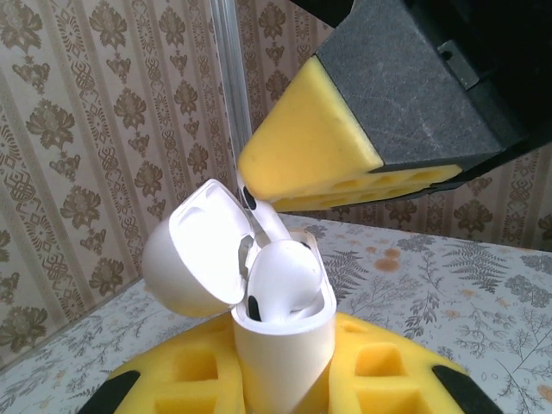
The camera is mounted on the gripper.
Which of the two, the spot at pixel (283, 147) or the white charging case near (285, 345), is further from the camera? The spot at pixel (283, 147).
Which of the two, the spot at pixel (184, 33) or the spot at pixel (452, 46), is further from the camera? The spot at pixel (184, 33).
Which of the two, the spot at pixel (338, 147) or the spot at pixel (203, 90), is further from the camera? The spot at pixel (203, 90).
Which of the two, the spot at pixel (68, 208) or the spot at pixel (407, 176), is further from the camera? The spot at pixel (68, 208).
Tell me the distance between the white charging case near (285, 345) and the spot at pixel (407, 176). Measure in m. Around 0.061 m.
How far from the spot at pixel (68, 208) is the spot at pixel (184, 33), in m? Around 0.420 m.
